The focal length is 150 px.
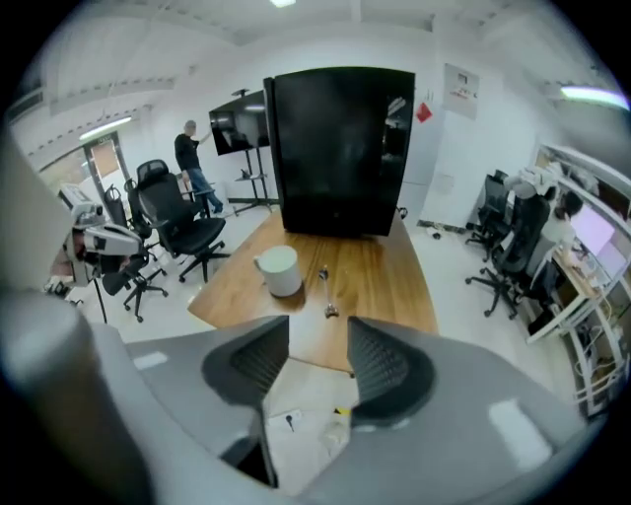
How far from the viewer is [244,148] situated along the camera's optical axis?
1723 mm

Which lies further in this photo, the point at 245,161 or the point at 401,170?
the point at 245,161

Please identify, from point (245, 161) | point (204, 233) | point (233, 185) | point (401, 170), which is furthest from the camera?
point (233, 185)

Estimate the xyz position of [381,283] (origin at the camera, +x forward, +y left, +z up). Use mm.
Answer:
(356, -163, -92)

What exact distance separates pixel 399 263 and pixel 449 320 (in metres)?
1.073

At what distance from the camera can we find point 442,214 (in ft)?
5.480

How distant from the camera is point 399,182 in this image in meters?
0.356

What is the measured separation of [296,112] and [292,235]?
0.381 metres

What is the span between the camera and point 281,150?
0.370 meters

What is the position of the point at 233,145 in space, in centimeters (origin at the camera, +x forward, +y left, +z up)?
(172.3, 120.5, 146.7)

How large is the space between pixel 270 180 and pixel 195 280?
178.6 cm

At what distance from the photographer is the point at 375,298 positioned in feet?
1.062

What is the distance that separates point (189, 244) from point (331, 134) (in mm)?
1341

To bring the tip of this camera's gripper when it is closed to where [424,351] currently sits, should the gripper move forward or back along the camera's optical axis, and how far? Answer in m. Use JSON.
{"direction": "back", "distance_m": 0.056}

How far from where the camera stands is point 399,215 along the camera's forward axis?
25.15 inches

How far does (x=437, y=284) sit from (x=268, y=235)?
58.77 inches

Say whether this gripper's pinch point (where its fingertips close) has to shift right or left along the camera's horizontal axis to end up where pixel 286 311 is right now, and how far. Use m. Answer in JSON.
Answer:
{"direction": "left", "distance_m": 0.061}

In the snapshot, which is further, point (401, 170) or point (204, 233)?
point (204, 233)

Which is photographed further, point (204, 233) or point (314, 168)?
point (204, 233)

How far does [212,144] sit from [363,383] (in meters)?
3.306

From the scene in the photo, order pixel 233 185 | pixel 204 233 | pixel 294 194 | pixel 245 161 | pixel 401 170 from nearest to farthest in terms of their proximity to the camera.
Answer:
pixel 401 170 → pixel 294 194 → pixel 204 233 → pixel 245 161 → pixel 233 185

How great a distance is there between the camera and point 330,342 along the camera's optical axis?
254mm

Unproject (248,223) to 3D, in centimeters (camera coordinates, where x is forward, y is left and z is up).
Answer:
(211.6, 102.8, 36.5)

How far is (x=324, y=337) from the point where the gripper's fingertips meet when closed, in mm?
199

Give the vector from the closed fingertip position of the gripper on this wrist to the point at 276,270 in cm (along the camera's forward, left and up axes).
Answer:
(17.7, 7.2, 0.7)

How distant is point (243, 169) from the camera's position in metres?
2.191

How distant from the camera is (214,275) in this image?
39.1 centimetres
